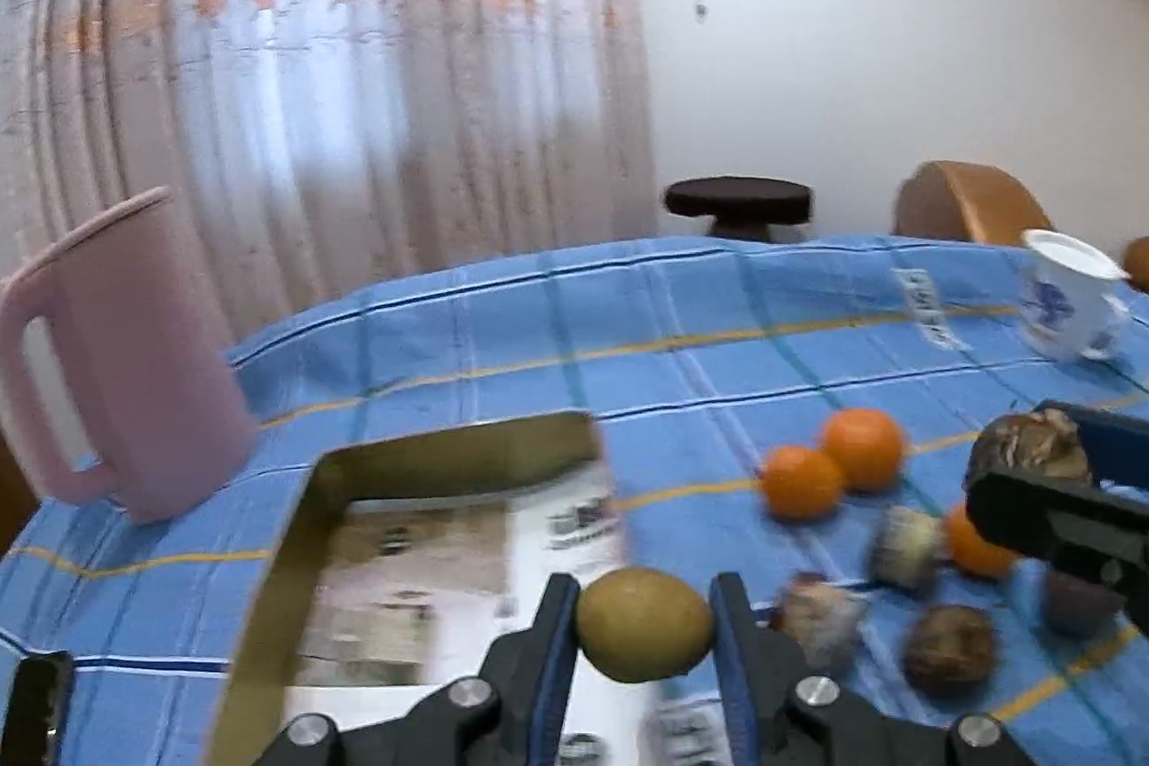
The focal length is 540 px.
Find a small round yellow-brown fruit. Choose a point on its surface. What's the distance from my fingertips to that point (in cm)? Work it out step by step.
Where the fingertips would meet: at (644, 594), depth ≈ 13.1 cm
Small round yellow-brown fruit: at (642, 624), depth ≈ 10.1 cm
Ahead = object depth − fingertip depth = 10.1 − 13.1 = -3.0 cm
Right of the fingertips ≈ 0.0 cm
Down from the fingertips ≈ -0.2 cm
Straight-line distance = √(ahead² + right² + down²) = √((-3.0)² + 0.0² + (-0.2)²) = 3.0 cm
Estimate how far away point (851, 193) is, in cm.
224.1
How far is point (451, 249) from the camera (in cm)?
129.7
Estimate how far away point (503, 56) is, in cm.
127.7
